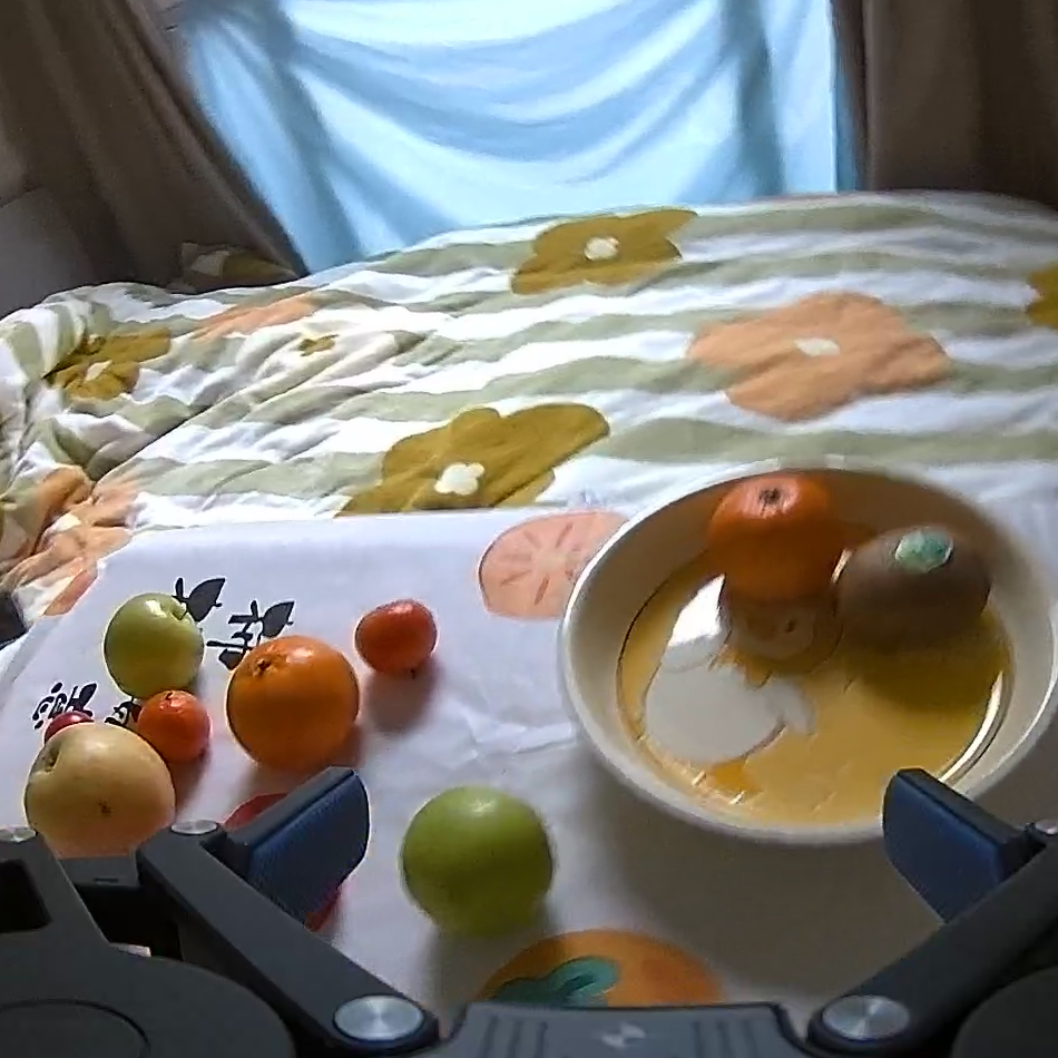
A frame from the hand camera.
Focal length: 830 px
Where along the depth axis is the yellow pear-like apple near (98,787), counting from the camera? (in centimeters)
That's 28.8 cm.
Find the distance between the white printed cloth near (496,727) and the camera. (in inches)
Depth: 13.6 in.
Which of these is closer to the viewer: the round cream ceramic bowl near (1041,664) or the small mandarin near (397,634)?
The round cream ceramic bowl is in front.
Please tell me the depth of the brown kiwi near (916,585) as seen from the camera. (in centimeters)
Somewhere near 31.0 cm.
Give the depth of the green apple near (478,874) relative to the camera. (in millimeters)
About 250 mm from the camera.
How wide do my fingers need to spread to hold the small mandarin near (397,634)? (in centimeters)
Roughly 3.9 cm.
